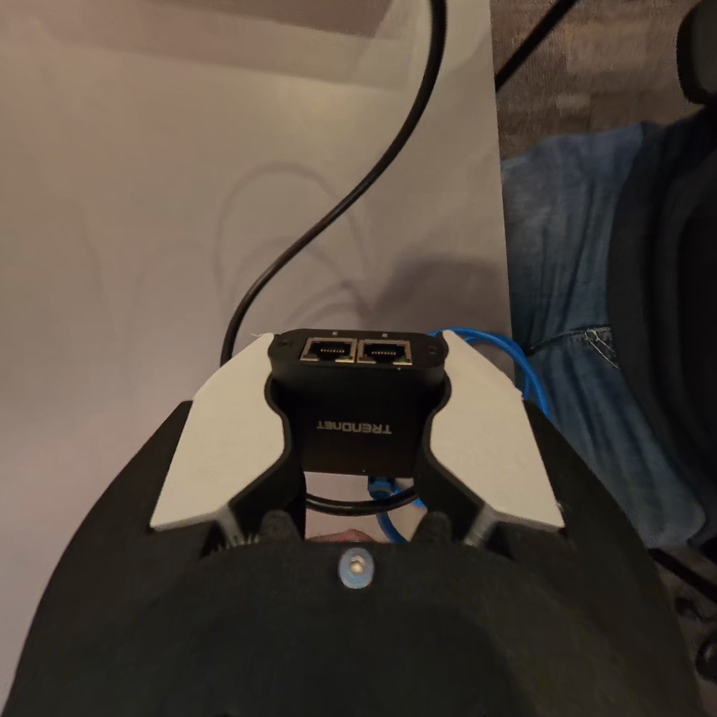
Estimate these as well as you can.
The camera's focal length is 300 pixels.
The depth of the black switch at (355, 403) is 0.094 metres.
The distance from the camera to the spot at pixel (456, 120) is 0.250 metres.
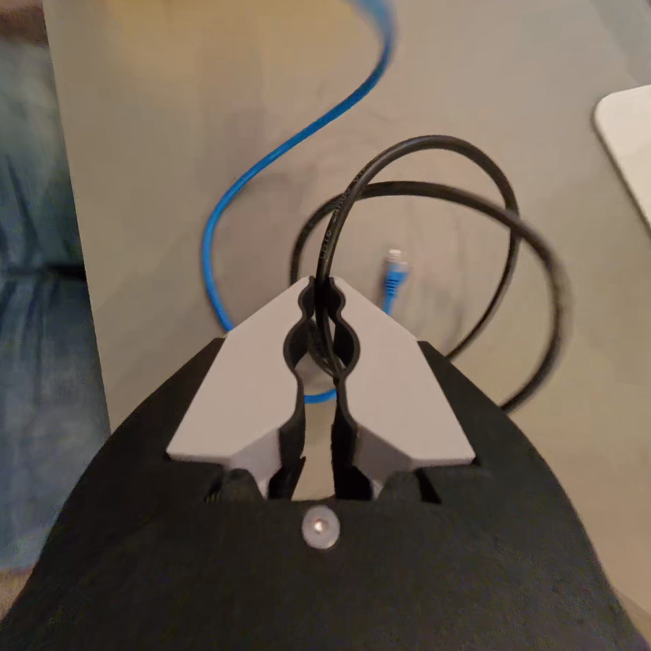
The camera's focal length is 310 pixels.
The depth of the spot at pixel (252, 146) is 0.256 metres.
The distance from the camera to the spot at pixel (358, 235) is 0.252 metres.
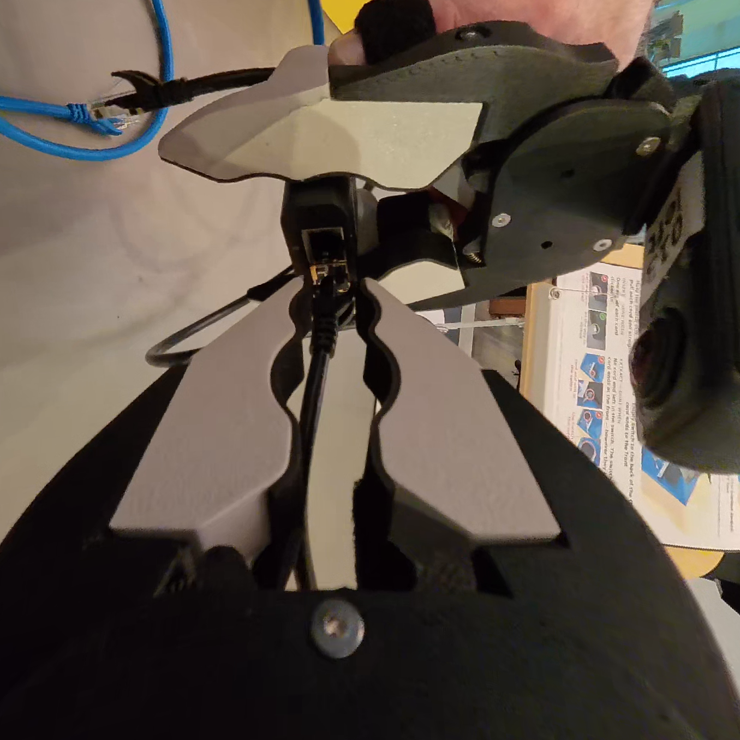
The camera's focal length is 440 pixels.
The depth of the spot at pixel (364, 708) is 0.048 metres.
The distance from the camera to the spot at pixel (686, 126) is 0.124 metres.
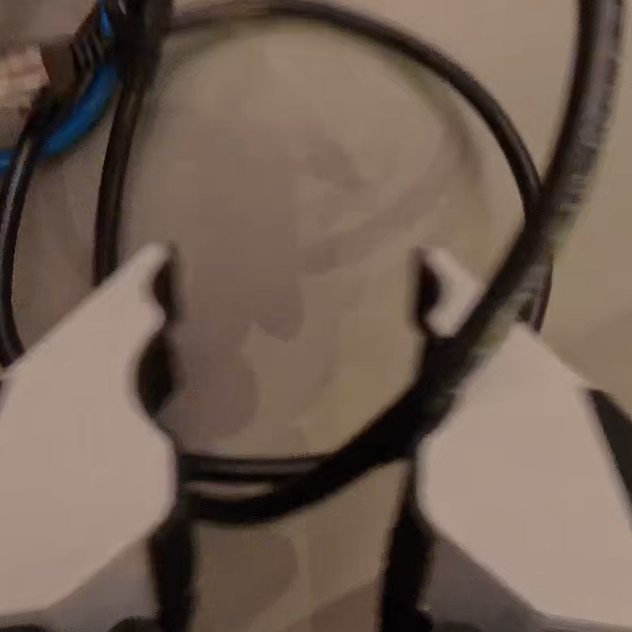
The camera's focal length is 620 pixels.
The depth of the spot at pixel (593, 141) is 0.085 metres.
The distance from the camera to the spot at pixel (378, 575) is 0.183 metres.
